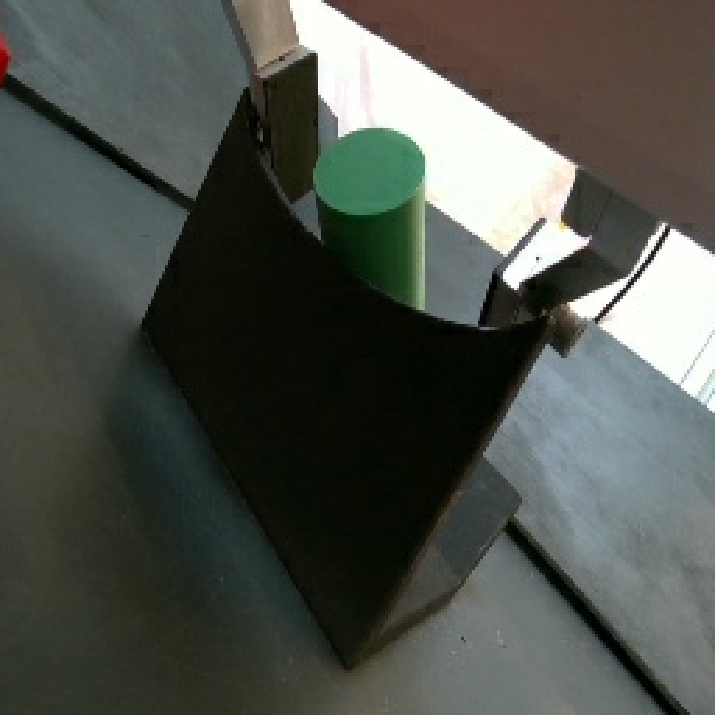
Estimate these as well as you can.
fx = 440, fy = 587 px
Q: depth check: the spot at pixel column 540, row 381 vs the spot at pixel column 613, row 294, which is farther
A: the spot at pixel column 613, row 294
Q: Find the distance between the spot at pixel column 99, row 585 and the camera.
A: approx. 7.6cm
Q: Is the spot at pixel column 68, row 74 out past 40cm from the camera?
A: nope
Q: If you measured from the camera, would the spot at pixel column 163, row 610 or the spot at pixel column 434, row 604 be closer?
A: the spot at pixel column 163, row 610
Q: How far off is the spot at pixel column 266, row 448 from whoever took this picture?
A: approx. 12.4cm
